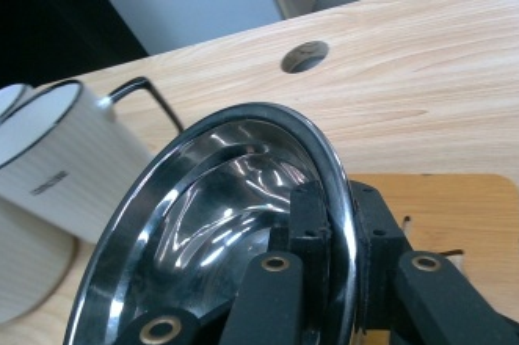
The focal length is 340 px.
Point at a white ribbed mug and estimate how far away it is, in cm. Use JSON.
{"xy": [60, 160], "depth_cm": 20.5}
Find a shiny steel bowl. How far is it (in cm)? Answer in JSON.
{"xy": [206, 201], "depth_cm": 17.6}
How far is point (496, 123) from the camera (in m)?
0.203
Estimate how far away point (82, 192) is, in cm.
22.2
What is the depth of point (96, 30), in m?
1.357
